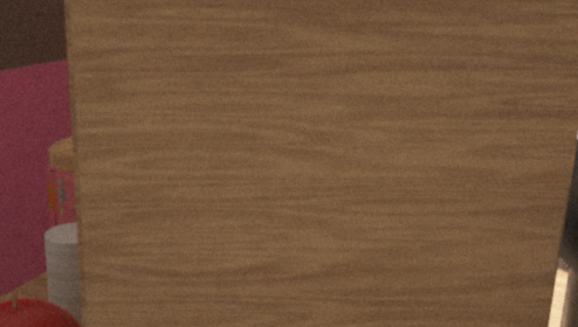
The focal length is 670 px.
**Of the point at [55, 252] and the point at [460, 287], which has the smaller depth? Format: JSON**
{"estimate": "point at [460, 287]"}

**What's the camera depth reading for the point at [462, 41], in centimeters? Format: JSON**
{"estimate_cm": 32.5}

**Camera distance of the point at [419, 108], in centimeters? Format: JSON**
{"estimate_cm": 33.3}

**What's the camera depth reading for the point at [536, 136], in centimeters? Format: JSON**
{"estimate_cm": 34.4}

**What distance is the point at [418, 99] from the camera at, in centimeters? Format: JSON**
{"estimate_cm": 33.2}

